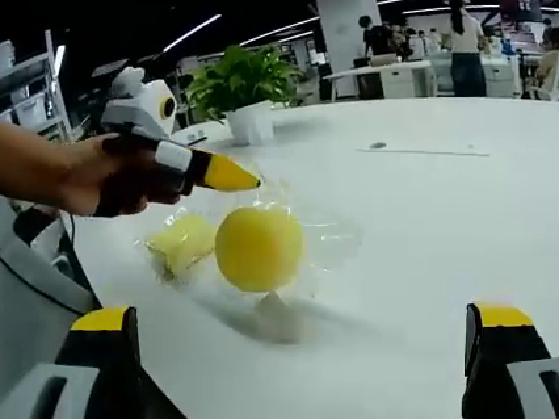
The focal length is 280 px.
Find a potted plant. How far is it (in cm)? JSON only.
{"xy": [240, 87], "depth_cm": 78.5}
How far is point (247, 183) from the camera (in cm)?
25.3
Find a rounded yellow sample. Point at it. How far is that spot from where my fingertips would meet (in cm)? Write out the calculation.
Where the fingertips would meet: pixel (325, 300), depth ≈ 12.8 cm
Rounded yellow sample: pixel (257, 242), depth ≈ 23.4 cm
Forward = object depth - fingertip depth = 23.4 - 12.8 = 10.6 cm
Right of the fingertips ≈ -5.0 cm
Down from the fingertips ≈ -0.8 cm
Total distance = √(forward² + right² + down²) = √(10.6² + (-5.0)² + (-0.8)²) = 11.7 cm
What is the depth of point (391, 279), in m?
0.263
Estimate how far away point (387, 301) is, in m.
0.238
